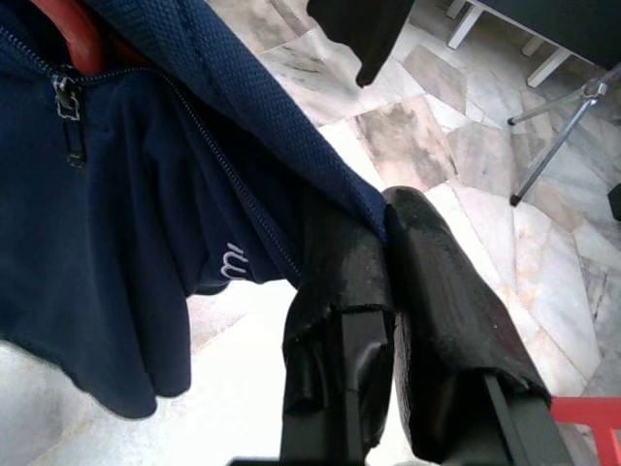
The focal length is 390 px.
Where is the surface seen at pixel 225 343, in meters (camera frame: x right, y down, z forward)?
(-0.165, 0.218, 0.727)

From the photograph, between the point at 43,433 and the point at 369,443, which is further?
the point at 43,433

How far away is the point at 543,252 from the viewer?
111.4 centimetres

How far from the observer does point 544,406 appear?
0.217ft

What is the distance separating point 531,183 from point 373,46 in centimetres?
60.0

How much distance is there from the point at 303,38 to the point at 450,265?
1.334m

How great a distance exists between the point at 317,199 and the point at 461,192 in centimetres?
113.0

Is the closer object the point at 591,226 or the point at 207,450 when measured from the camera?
the point at 207,450

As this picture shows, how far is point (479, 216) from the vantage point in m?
1.094

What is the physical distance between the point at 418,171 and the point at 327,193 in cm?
108.0

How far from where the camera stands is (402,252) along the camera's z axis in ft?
0.213

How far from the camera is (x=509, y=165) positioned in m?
1.258

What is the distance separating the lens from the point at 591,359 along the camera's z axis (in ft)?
3.222

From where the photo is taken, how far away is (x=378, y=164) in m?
1.063

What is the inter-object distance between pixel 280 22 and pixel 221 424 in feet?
3.803

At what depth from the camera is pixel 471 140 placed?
1.257 meters

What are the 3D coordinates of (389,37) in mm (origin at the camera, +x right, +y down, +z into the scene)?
(189, -472, 972)

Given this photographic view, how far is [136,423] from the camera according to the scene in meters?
0.622

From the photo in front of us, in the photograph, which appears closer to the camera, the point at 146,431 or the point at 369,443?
the point at 369,443

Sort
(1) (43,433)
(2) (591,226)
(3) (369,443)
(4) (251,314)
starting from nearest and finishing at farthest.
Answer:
(3) (369,443)
(1) (43,433)
(4) (251,314)
(2) (591,226)

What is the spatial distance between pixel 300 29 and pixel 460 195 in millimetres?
736

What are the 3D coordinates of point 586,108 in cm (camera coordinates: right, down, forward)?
(73.6, -31.9, 105.1)

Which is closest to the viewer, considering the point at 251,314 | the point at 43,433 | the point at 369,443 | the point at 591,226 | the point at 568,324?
the point at 369,443
